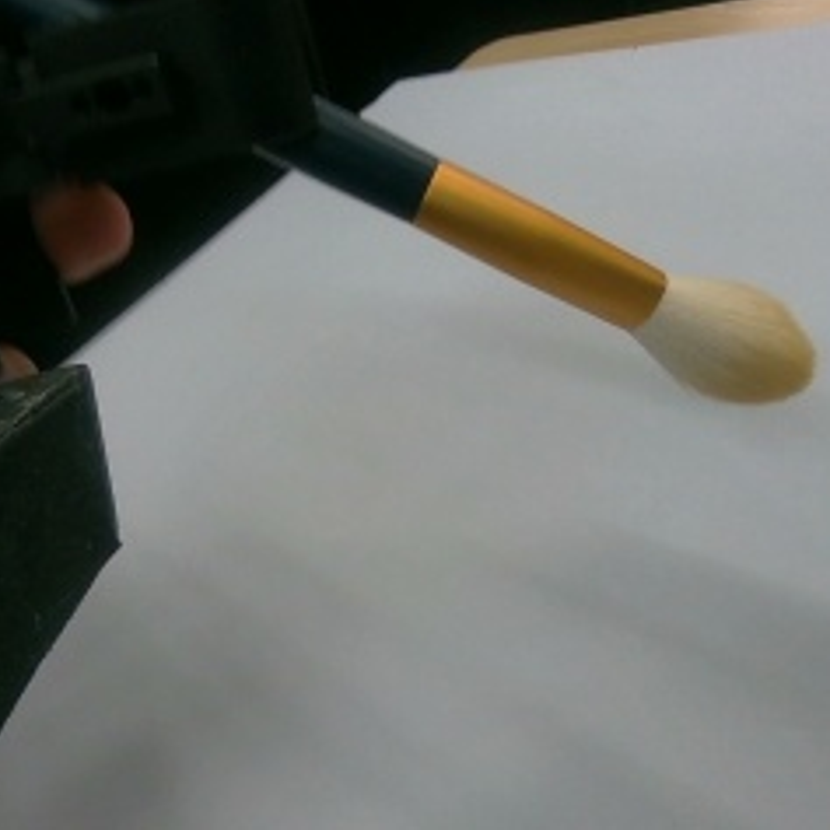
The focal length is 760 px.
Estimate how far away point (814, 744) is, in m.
0.159
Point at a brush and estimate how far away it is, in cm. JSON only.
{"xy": [716, 330], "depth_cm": 13.6}
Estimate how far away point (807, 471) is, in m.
0.206
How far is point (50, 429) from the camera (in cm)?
7.7
